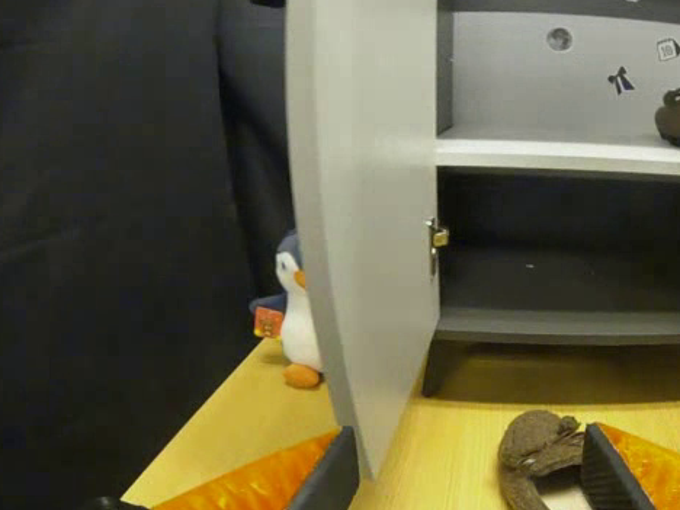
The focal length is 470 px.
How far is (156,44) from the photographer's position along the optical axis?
2.435 ft

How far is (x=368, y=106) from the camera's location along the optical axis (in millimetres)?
247

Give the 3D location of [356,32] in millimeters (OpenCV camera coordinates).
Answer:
(1, -129, 217)

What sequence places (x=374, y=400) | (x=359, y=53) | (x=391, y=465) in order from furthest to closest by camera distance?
1. (x=391, y=465)
2. (x=374, y=400)
3. (x=359, y=53)

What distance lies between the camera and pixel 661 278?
49.4cm

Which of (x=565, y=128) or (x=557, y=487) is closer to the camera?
(x=557, y=487)

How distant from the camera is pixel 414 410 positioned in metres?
0.51

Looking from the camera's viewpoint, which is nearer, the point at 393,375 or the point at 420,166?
the point at 393,375

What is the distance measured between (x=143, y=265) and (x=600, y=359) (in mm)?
802

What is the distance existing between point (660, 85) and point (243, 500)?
0.70m

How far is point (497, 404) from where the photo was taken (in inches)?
19.35

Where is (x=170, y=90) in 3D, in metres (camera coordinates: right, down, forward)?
(-0.346, -0.336, 0.800)

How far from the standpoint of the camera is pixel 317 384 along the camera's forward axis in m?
0.59

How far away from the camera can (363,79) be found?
23.5 centimetres

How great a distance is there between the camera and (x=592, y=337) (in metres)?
0.41

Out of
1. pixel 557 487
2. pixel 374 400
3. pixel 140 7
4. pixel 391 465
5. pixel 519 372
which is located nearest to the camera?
pixel 374 400

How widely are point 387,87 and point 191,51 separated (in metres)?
0.70

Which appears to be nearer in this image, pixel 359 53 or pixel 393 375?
pixel 359 53

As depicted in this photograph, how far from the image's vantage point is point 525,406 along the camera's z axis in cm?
47.9

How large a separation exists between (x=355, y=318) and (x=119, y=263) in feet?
2.32

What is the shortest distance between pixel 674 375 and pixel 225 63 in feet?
3.23

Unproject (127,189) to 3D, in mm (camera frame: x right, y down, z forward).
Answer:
(-403, -125, 789)

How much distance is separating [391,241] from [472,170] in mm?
411
